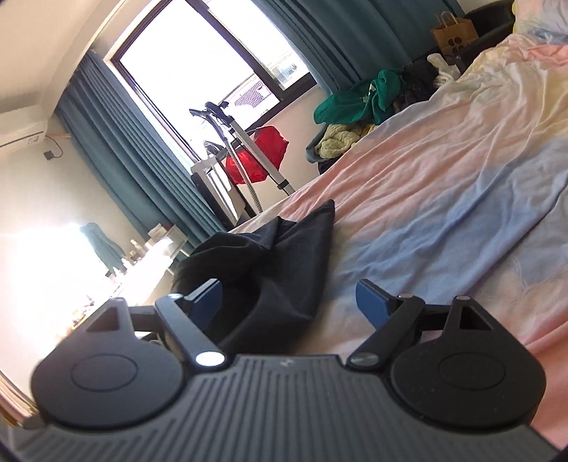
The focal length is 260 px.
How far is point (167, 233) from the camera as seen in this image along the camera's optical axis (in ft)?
6.142

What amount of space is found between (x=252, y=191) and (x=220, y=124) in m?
0.384

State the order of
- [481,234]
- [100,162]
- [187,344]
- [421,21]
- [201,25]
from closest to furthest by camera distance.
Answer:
[187,344] → [481,234] → [421,21] → [201,25] → [100,162]

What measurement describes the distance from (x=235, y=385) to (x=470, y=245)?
287 mm

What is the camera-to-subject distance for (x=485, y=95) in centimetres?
42.4

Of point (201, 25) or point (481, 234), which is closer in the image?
point (481, 234)

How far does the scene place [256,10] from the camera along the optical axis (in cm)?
148.0

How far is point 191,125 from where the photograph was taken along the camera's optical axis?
2.018 meters

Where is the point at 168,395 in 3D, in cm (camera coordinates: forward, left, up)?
(4.1, 2.5, -3.6)

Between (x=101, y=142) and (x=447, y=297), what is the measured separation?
8.195 ft

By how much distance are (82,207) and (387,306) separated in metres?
2.311

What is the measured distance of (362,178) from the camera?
0.548m

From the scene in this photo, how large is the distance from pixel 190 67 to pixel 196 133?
0.576 m

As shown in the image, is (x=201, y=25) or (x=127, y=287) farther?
(x=201, y=25)

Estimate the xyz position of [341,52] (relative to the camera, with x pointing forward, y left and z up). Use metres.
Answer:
(1.463, -0.345, 1.098)

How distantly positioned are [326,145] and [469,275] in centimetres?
137.8

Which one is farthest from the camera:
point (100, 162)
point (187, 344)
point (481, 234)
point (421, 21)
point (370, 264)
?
point (100, 162)

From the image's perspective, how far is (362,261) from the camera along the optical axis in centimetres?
36.0

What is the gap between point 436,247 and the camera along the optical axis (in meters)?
0.282

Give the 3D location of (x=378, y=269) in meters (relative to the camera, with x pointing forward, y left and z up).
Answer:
(0.321, -0.115, -0.063)

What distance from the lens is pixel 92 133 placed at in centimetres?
175.9

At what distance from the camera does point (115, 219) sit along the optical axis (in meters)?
1.924

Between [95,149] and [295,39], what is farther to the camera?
[95,149]
